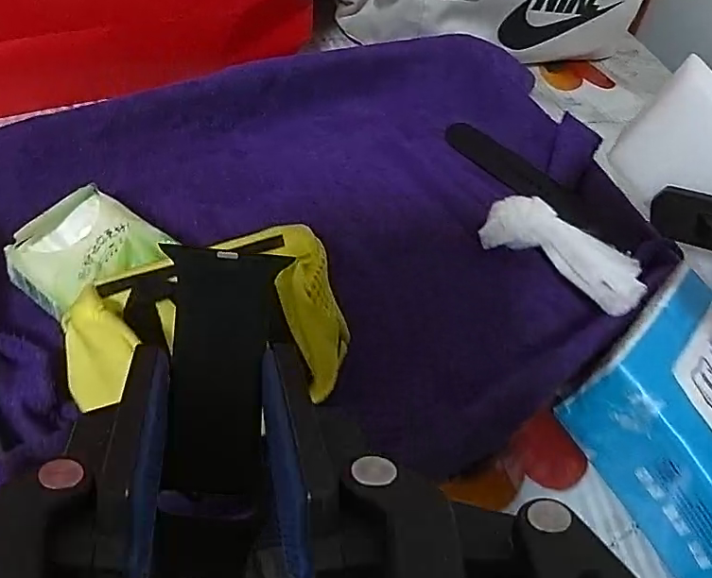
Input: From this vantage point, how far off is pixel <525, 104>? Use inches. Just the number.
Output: 13.1
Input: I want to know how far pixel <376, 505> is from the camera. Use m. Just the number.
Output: 0.078
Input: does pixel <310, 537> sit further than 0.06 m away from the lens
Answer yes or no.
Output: Yes.
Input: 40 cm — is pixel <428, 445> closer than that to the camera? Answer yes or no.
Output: Yes.
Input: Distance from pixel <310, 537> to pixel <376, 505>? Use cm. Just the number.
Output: 1.0
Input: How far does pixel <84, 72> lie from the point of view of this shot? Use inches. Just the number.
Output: 10.9
